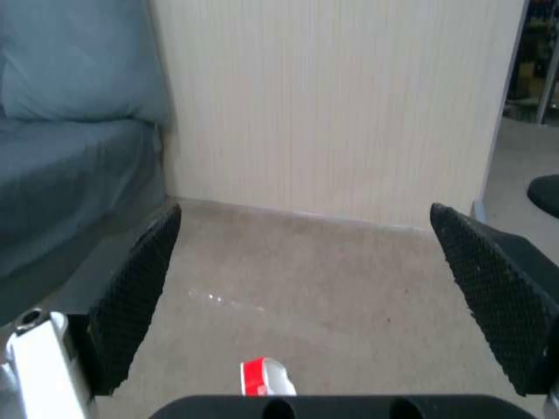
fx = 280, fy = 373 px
Query: Relative to the camera, is the point at (265, 376) nearer than the point at (304, 277)? (Y/N)
Result: Y
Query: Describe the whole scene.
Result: A gripper with two dark, textured fingers is held over a beige floor, with a small red and white object lying near the bottom of the view. On the left is a blue-grey sofa with a matching pillow, beside a pale, finely striped panel. To the right of the panel, the floor continues into a darker area with part of a round black object at the edge.
Query: So how far away from us is the point at (219, 303) in this picture? Tell me briefly.
Result: 797 millimetres from the camera.
Query: What is the true 3D distance from the point at (354, 267) to the point at (325, 309)? Tell me briefly.
Result: roughly 185 millimetres
Query: Distance, the point at (265, 376) to the point at (219, 303)? Tell me briefly.
Result: It's about 263 millimetres.
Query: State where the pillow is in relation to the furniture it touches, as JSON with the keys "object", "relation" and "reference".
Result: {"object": "pillow", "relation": "on", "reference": "sofa"}
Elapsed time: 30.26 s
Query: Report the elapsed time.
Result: The elapsed time is 30.26 s.
